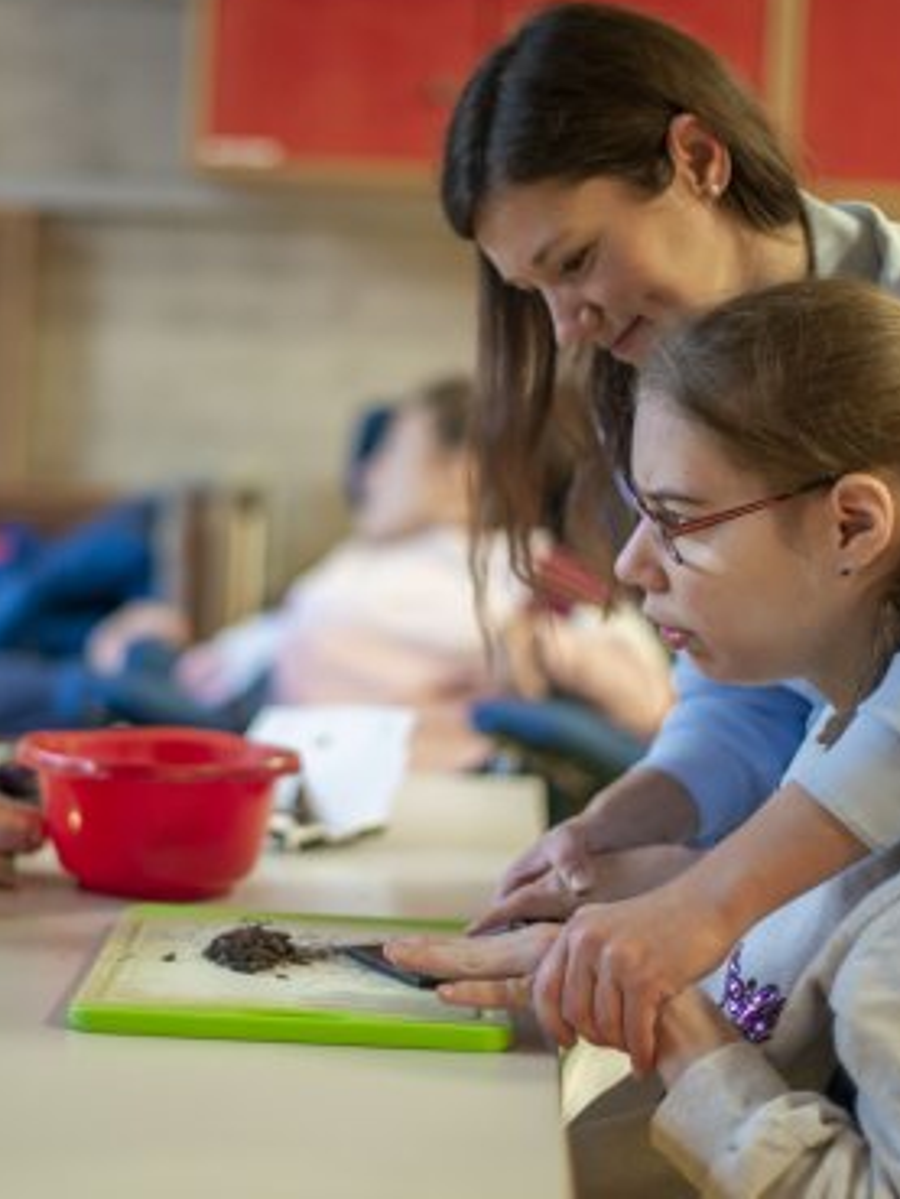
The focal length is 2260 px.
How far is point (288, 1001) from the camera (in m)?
1.188
